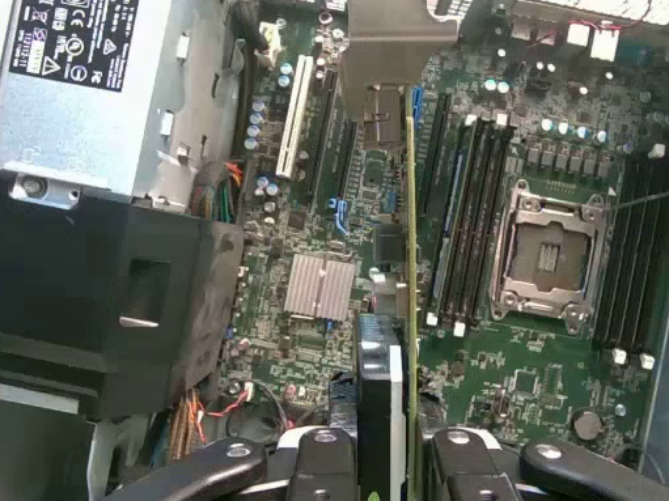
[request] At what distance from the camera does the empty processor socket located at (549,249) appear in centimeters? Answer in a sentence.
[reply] Relative to the camera, the empty processor socket located at (549,249) sits at a depth of 36.5 cm.
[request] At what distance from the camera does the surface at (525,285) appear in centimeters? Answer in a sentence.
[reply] Relative to the camera, the surface at (525,285) sits at a depth of 36.6 cm.
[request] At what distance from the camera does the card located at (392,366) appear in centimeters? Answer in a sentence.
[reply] Relative to the camera, the card located at (392,366) sits at a depth of 12.8 cm.
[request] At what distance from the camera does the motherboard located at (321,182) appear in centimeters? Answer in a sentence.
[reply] Relative to the camera, the motherboard located at (321,182) sits at a depth of 36.9 cm.
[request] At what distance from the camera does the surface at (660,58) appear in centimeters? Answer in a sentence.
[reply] Relative to the camera, the surface at (660,58) sits at a depth of 35.8 cm.
